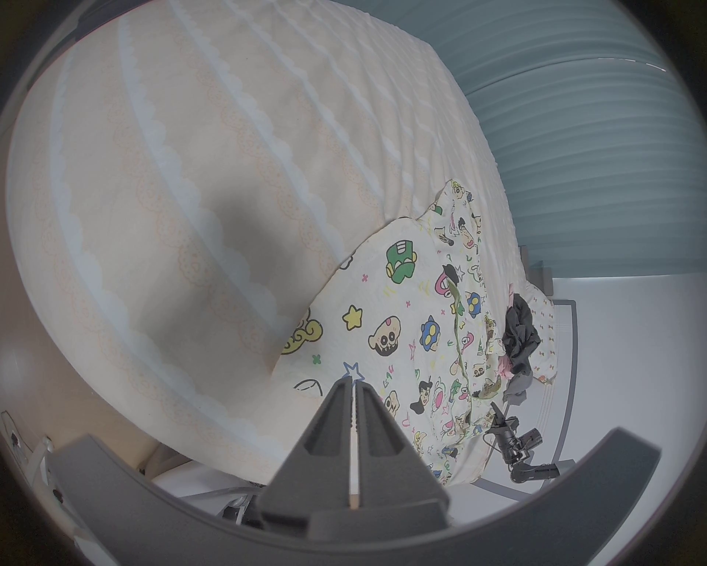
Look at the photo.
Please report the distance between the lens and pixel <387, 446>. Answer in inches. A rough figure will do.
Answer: Roughly 2 inches.
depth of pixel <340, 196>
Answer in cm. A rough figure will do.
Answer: I'd estimate 16 centimeters.
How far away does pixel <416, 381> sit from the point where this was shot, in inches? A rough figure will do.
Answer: 9 inches, roughly.
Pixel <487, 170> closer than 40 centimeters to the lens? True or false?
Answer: false
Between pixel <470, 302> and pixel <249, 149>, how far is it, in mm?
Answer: About 388 millimeters, straight-line.
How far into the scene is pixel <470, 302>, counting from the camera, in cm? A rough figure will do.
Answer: Roughly 32 centimeters from the viewpoint.
